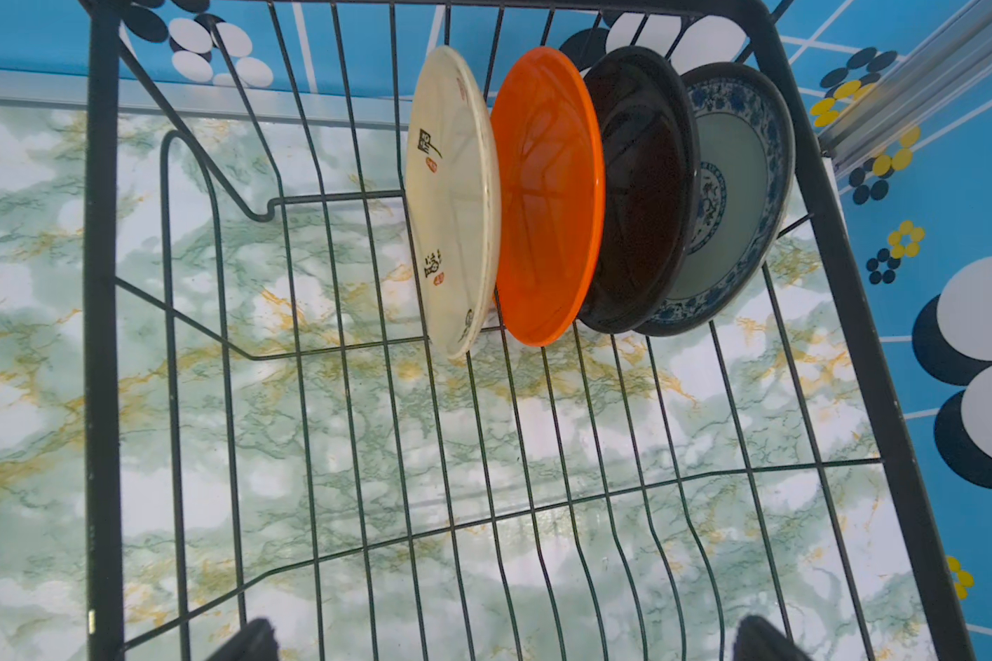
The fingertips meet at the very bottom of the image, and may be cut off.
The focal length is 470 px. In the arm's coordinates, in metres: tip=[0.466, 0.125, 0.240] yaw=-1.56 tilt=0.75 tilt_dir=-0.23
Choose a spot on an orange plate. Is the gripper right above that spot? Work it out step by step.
Orange plate: pixel (544, 121)
Where the gripper would land: (421, 555)
Gap right in the image ≈ 0.048 m
Gap up in the image ≈ 0.218 m
Image right, in the arm's axes = (cos(yaw), sin(yaw)) = (cos(-1.56), sin(-1.56)) = (0.011, -1.000)
Image up, in the arm's axes = (-sin(yaw), cos(yaw)) = (1.000, 0.011)
Move = gap right × image right + gap up × image up = 0.048 × (0.011, -1.000) + 0.218 × (1.000, 0.011) = (0.219, -0.046) m
New position = tip + move = (0.466, 0.125) + (0.219, -0.046) = (0.685, 0.079) m
Length of the move = √(0.219² + (-0.046)²) = 0.224 m
Lined up (within 0.02 m)? 0.224 ≥ 0.02, so no
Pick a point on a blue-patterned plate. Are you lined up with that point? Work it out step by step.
Blue-patterned plate: pixel (740, 110)
Where the gripper would land: (421, 555)
Gap right in the image ≈ 0.154 m
Gap up in the image ≈ 0.227 m
Image right, in the arm's axes = (cos(yaw), sin(yaw)) = (cos(-1.56), sin(-1.56)) = (0.011, -1.000)
Image up, in the arm's axes = (-sin(yaw), cos(yaw)) = (1.000, 0.011)
Move = gap right × image right + gap up × image up = 0.154 × (0.011, -1.000) + 0.227 × (1.000, 0.011) = (0.229, -0.152) m
New position = tip + move = (0.466, 0.125) + (0.229, -0.152) = (0.695, -0.027) m
Length of the move = √(0.229² + (-0.152)²) = 0.275 m
Lined up (within 0.02 m)? 0.275 ≥ 0.02, so no
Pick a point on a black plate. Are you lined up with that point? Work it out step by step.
Black plate: pixel (651, 148)
Where the gripper would land: (421, 555)
Gap right in the image ≈ 0.106 m
Gap up in the image ≈ 0.205 m
Image right, in the arm's axes = (cos(yaw), sin(yaw)) = (cos(-1.56), sin(-1.56)) = (0.011, -1.000)
Image up, in the arm's axes = (-sin(yaw), cos(yaw)) = (1.000, 0.011)
Move = gap right × image right + gap up × image up = 0.106 × (0.011, -1.000) + 0.205 × (1.000, 0.011) = (0.206, -0.104) m
New position = tip + move = (0.466, 0.125) + (0.206, -0.104) = (0.672, 0.021) m
Length of the move = √(0.206² + (-0.104)²) = 0.231 m
Lined up (within 0.02 m)? 0.231 ≥ 0.02, so no
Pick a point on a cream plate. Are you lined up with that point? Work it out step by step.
Cream plate: pixel (446, 223)
Where the gripper would land: (421, 555)
Gap right in the image ≈ 0.002 m
Gap up in the image ≈ 0.189 m
Image right, in the arm's axes = (cos(yaw), sin(yaw)) = (cos(-1.56), sin(-1.56)) = (0.011, -1.000)
Image up, in the arm's axes = (-sin(yaw), cos(yaw)) = (1.000, 0.011)
Move = gap right × image right + gap up × image up = 0.002 × (0.011, -1.000) + 0.189 × (1.000, 0.011) = (0.189, 0.000) m
New position = tip + move = (0.466, 0.125) + (0.189, 0.000) = (0.655, 0.125) m
Length of the move = √(0.189² + 0.000²) = 0.189 m
Lined up (within 0.02 m)? 0.189 ≥ 0.02, so no
